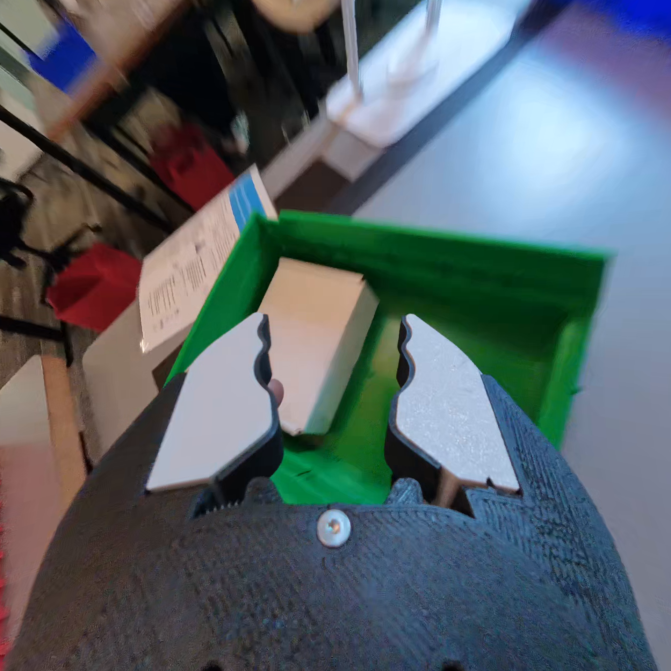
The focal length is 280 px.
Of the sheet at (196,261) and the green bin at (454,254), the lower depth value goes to the green bin.
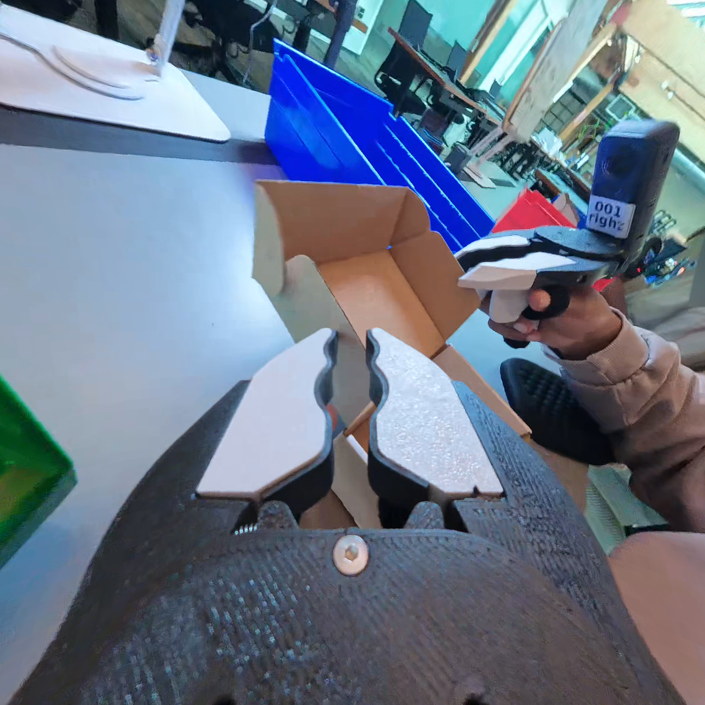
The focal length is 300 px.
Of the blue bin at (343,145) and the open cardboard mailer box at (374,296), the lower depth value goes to the open cardboard mailer box.
